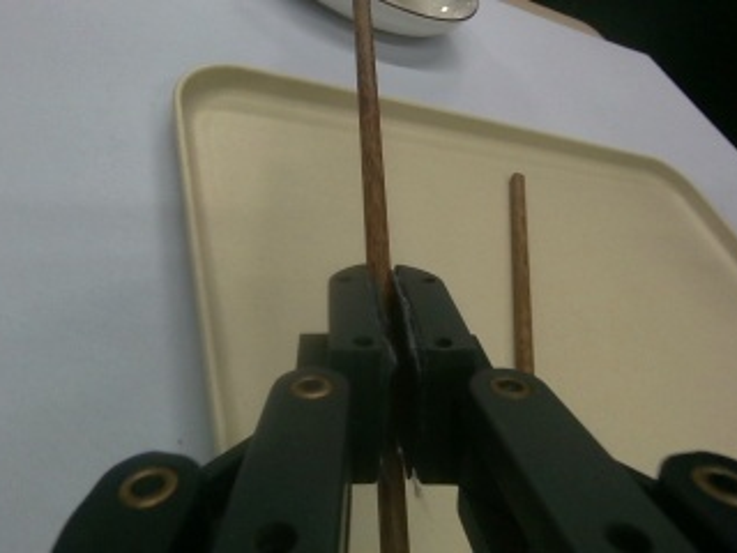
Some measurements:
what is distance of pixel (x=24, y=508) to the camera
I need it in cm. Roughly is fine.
11 cm.
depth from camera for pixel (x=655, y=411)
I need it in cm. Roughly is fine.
23 cm.
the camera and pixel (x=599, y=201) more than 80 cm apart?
Nope.
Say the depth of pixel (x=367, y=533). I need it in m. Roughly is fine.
0.13 m.
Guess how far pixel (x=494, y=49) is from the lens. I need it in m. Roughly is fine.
0.42 m.
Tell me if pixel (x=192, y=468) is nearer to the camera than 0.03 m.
Nope.
